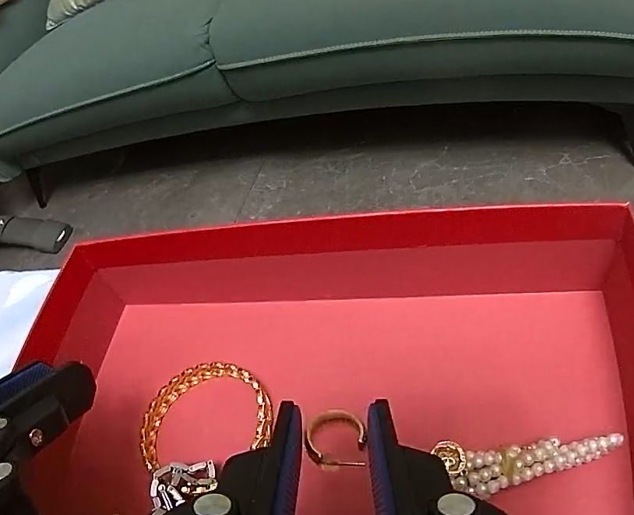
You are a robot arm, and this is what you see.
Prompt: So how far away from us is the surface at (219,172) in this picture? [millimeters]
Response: 1030 millimeters

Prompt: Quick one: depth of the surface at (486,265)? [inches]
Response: 7.0 inches

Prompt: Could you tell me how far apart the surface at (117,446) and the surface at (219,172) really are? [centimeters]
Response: 89.4 centimeters

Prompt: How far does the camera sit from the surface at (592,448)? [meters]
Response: 0.120 meters

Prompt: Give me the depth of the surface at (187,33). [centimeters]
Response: 69.2 centimeters

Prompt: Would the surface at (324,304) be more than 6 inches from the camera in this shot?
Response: yep

